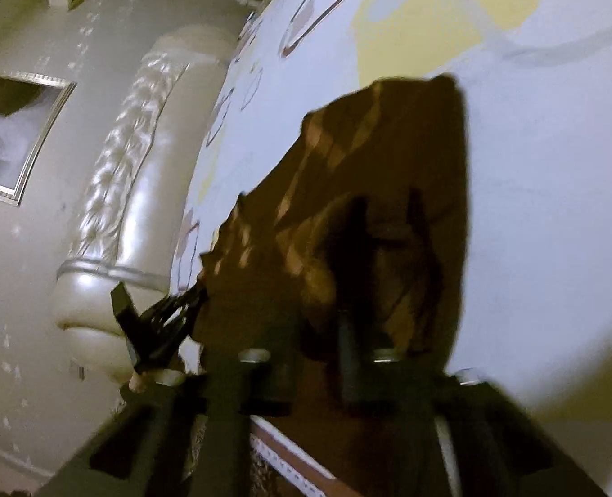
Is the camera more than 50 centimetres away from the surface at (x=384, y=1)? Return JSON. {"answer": false}
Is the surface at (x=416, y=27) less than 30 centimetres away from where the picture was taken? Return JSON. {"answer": true}
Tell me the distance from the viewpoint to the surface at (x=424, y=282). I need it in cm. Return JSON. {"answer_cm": 12.6}
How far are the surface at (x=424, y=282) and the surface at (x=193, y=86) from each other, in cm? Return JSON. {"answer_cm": 160.5}
